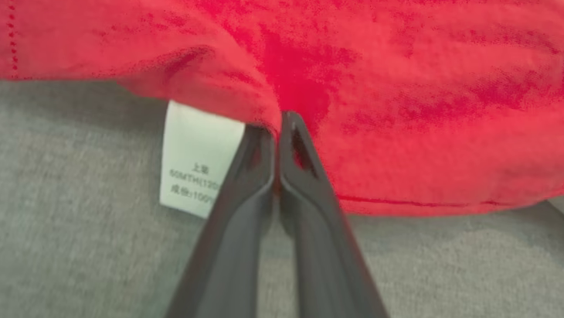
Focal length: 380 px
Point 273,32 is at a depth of 5.4 in.
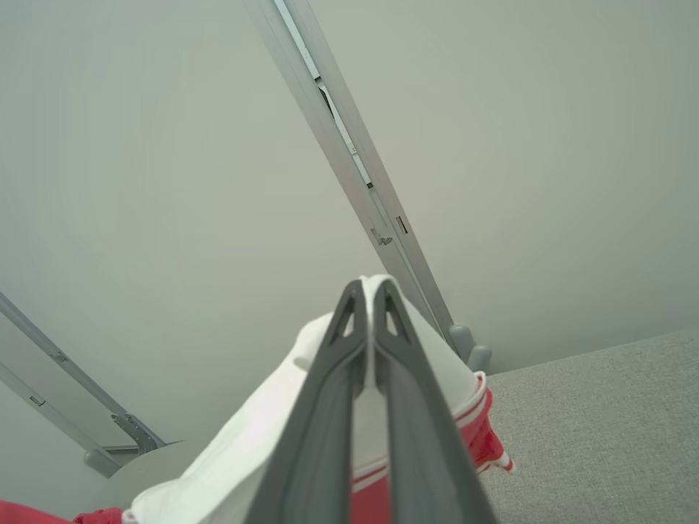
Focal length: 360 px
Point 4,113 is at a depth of 20.4 in.
